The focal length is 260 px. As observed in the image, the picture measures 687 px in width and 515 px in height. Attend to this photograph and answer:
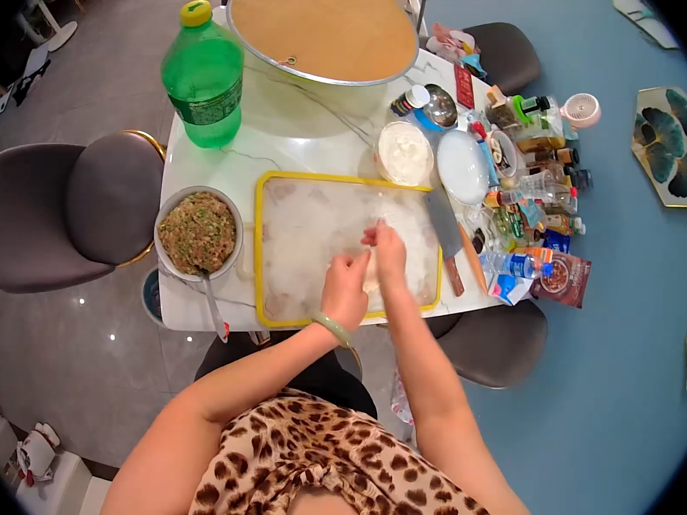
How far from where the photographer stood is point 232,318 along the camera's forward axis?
47.3cm

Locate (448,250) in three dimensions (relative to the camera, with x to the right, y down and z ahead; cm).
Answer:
(26.6, -1.7, 63.5)

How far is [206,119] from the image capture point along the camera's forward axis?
28.0cm

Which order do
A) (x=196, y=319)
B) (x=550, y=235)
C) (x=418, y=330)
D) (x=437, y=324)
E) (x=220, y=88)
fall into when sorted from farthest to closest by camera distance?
(x=437, y=324) → (x=550, y=235) → (x=196, y=319) → (x=418, y=330) → (x=220, y=88)

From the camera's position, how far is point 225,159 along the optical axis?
1.430 ft

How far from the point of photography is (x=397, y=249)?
42.4 cm

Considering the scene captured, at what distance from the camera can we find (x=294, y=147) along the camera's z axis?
48.4cm

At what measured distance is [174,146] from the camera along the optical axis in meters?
0.40

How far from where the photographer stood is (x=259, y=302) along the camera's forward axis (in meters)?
0.48

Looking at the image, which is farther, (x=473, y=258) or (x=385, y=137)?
(x=473, y=258)

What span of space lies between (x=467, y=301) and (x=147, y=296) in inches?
42.93

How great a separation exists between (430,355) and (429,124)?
515mm

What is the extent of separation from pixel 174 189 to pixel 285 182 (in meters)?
0.22

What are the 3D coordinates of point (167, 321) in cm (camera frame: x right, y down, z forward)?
(-34.2, 12.6, 42.1)

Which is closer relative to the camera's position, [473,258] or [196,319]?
[196,319]

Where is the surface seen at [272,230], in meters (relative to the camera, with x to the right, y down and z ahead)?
(-0.130, -0.050, 0.475)

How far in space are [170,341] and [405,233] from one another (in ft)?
3.82

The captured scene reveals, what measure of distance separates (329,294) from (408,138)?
1.171ft

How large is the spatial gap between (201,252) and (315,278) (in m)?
0.23

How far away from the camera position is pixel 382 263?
0.41 metres

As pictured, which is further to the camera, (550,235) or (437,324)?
(437,324)

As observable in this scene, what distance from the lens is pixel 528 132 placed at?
65.8 centimetres

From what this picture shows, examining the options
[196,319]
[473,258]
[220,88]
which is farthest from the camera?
[473,258]
